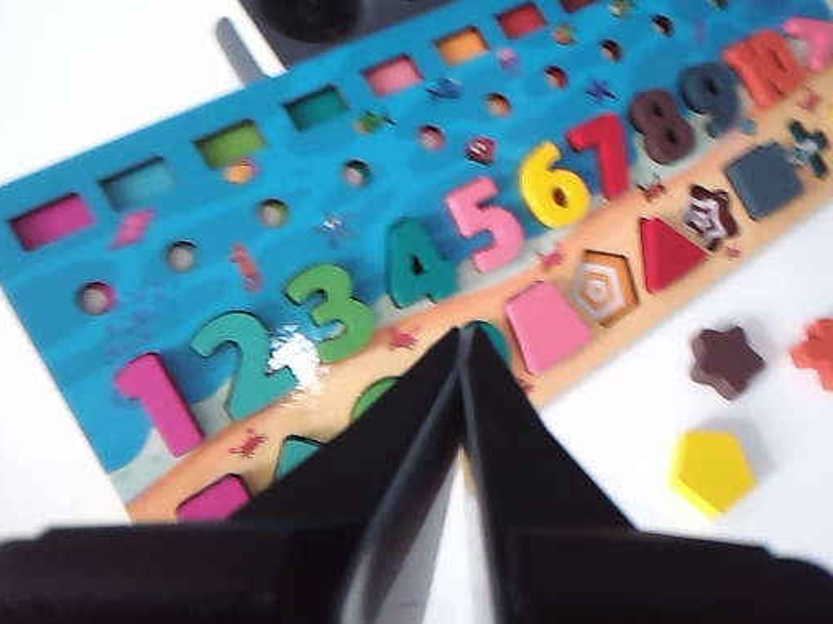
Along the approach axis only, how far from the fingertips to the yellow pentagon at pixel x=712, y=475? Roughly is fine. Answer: About 13 cm, forward only.
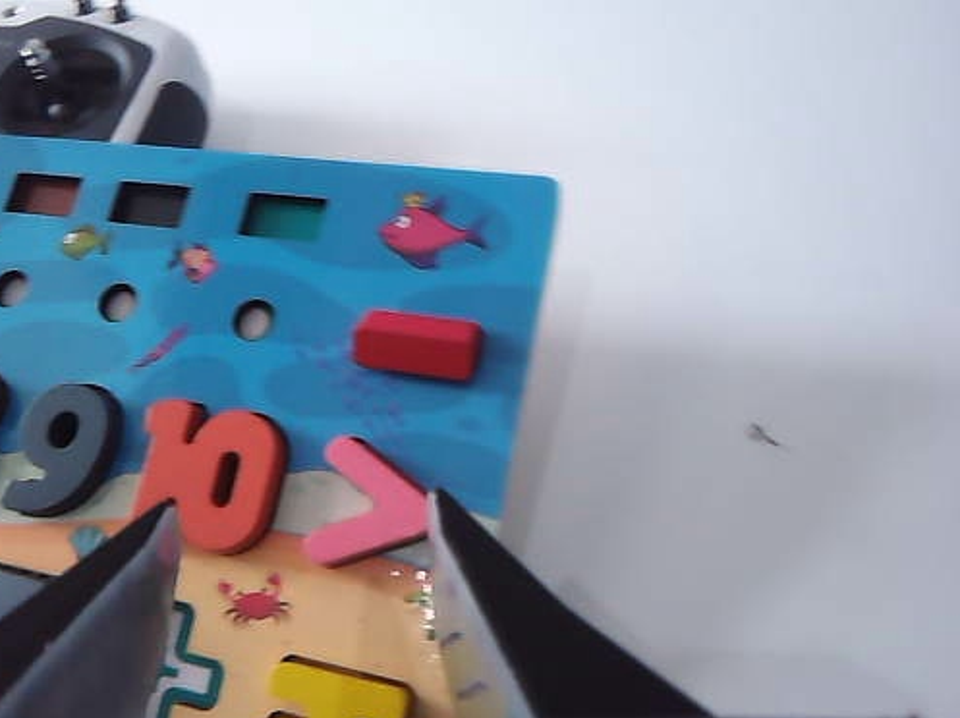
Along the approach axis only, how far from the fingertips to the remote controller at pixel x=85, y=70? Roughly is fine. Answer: About 24 cm, forward only.
